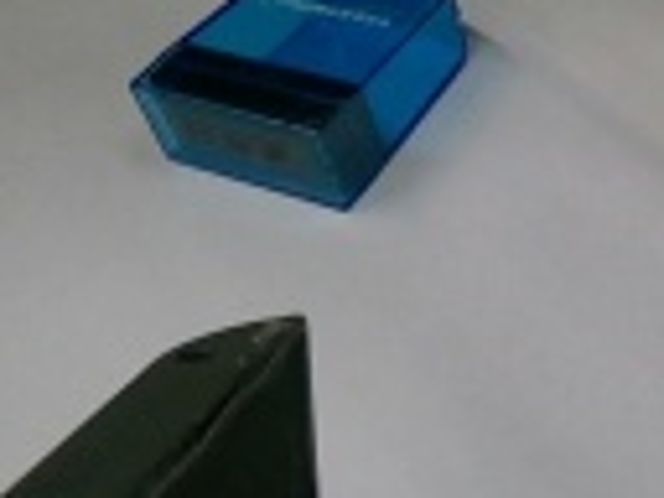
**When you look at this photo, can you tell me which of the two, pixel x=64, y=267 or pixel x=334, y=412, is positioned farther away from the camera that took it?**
Pixel x=64, y=267

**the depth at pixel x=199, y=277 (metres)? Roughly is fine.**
0.24 meters

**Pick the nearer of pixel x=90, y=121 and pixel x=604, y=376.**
Pixel x=604, y=376

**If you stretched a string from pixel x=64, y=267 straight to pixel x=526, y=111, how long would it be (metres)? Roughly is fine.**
0.10 meters

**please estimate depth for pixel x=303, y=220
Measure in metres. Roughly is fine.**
0.24 meters

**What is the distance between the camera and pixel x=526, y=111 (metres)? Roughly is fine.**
0.25 meters

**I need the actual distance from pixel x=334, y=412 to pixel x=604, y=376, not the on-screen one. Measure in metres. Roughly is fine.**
0.05 meters

